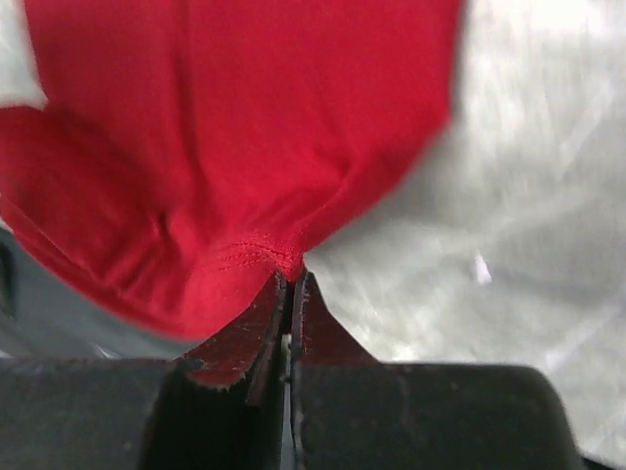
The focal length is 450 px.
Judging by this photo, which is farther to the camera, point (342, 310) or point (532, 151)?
point (342, 310)

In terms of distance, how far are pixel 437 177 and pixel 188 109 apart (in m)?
0.127

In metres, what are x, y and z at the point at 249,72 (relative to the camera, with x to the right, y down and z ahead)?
(-0.029, -0.074, 0.204)

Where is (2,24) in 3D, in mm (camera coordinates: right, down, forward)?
(-192, -130, 272)

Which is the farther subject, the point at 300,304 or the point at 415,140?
the point at 415,140

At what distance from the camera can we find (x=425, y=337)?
21.6 cm

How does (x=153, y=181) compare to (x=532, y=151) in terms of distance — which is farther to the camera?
(x=153, y=181)

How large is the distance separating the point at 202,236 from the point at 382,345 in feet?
0.354

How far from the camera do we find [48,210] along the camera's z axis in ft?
0.753

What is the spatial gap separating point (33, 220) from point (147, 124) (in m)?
0.077

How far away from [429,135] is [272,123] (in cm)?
7.1

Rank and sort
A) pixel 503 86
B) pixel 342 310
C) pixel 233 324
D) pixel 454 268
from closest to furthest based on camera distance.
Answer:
pixel 233 324, pixel 503 86, pixel 454 268, pixel 342 310

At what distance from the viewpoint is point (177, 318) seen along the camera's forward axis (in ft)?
0.751

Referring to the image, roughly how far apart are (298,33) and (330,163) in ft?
0.183

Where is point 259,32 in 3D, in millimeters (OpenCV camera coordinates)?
(-23, -89, 195)

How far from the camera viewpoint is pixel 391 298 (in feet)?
0.712

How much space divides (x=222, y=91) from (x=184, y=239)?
80 mm

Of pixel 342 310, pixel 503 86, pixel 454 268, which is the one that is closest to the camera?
pixel 503 86

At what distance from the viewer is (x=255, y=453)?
0.199 ft

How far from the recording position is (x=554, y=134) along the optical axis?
164 millimetres

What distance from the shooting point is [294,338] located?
0.091 m

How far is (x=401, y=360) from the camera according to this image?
0.227m

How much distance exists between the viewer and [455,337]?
209mm
